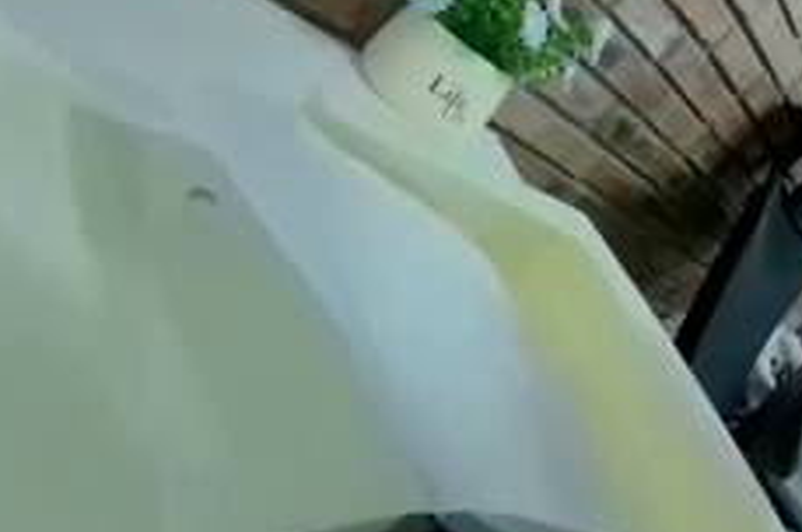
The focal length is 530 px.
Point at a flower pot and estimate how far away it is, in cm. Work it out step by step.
Pixel: (418, 64)
Endpoints: (376, 36), (488, 121)
Apparent size = √((488 - 376)² + (121 - 36)²) = 141 px
Physical size ≈ 11.8 cm
Distance = focal length · physical size / apparent size = 530 · 11.8 / 141 = 44.4 cm
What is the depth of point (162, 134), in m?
0.222
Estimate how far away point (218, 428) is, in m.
0.154
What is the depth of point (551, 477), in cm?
23.8
